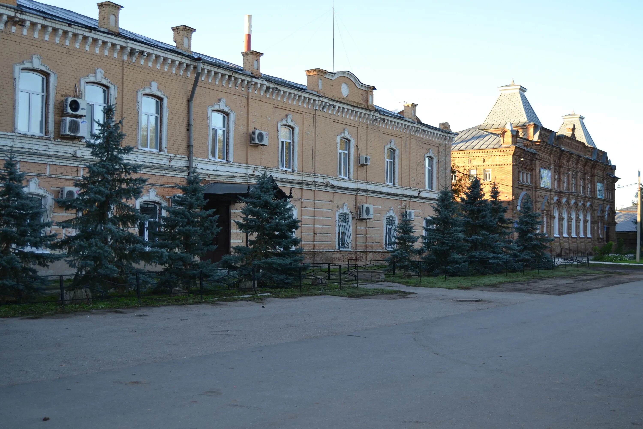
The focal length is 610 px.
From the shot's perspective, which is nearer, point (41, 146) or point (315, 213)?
point (41, 146)

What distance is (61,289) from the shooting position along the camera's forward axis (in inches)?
507

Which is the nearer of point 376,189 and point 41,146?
point 41,146

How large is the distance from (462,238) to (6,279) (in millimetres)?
19271

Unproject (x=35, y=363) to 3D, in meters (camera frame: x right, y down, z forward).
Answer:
(-3.69, 1.93, 7.88)

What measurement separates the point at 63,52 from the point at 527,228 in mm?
24335

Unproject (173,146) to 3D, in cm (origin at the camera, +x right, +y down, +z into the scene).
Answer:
(-538, -246, 2216)

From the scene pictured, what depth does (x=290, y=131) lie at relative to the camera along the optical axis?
89.6ft

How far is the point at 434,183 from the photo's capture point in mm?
36312

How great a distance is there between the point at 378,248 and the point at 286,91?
9.90 m

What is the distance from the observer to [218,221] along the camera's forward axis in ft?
78.9

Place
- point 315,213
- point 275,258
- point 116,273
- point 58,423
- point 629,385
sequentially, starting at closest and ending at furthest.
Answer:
point 58,423 < point 629,385 < point 116,273 < point 275,258 < point 315,213

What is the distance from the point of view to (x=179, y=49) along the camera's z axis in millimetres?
22844

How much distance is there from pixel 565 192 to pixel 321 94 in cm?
3516

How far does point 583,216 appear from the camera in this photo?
199 ft

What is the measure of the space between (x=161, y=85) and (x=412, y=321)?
532 inches

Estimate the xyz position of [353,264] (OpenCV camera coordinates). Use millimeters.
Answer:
(1527, 2354, 28688)

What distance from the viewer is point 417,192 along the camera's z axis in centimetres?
3466

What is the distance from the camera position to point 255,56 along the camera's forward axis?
83.0ft

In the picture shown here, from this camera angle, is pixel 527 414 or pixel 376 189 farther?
pixel 376 189

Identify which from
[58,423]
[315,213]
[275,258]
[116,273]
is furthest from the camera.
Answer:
[315,213]

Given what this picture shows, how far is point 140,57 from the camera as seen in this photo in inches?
825

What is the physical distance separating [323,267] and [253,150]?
6.42 m
